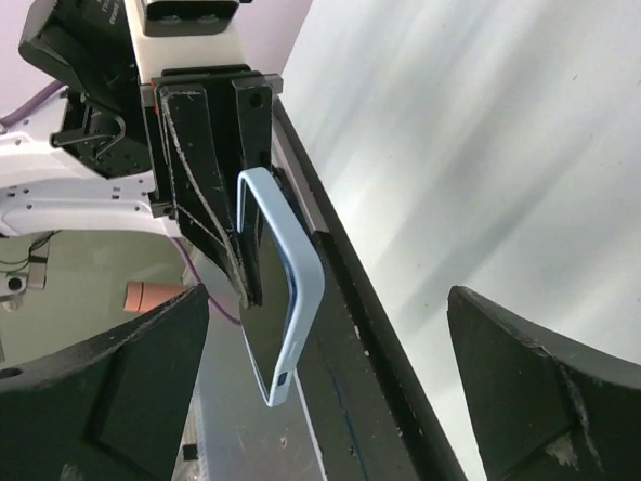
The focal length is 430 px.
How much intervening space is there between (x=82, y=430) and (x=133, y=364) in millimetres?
19

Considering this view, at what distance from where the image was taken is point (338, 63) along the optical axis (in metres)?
0.537

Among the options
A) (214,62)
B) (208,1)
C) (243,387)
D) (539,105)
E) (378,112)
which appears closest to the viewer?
(208,1)

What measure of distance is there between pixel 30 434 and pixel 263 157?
204mm

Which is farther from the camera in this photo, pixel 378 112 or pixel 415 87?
pixel 378 112

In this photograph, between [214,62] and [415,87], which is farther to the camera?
[415,87]

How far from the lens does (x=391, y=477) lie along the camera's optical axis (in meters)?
0.343

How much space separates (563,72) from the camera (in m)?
0.270

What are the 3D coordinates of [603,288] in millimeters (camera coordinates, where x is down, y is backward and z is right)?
(27, -228, 157)

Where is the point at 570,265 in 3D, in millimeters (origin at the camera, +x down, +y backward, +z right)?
(15, -246, 149)

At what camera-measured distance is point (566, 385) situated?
0.235 ft

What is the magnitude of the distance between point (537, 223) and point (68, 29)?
12.28 inches

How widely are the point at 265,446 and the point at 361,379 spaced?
8.88 inches

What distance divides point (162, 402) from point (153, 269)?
104.9 centimetres

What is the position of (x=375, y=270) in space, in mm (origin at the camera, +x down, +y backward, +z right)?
(29, -409, 53)

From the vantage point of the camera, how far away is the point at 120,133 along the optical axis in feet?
1.047

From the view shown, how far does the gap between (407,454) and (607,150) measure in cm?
26.0

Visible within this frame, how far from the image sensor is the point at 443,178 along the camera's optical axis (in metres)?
0.349

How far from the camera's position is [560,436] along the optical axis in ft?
0.242

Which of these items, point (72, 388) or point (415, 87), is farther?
point (415, 87)

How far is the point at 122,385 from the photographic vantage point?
88 mm

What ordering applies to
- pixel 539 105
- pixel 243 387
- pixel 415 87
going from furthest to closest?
1. pixel 243 387
2. pixel 415 87
3. pixel 539 105

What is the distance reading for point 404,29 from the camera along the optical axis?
16.82 inches
